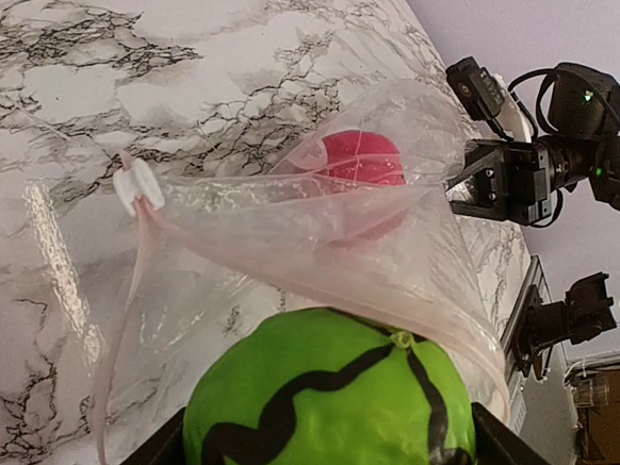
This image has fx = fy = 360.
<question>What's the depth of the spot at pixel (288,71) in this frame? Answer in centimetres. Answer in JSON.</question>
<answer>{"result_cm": 29.0}</answer>
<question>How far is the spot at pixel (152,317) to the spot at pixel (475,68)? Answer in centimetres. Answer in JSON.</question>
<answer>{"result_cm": 28.9}</answer>
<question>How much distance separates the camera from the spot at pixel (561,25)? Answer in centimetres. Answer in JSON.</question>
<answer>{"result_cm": 47.7}</answer>
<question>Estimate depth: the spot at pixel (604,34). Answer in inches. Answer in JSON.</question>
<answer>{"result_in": 16.9}</answer>
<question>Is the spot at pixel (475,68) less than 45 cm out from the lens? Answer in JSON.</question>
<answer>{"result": true}</answer>
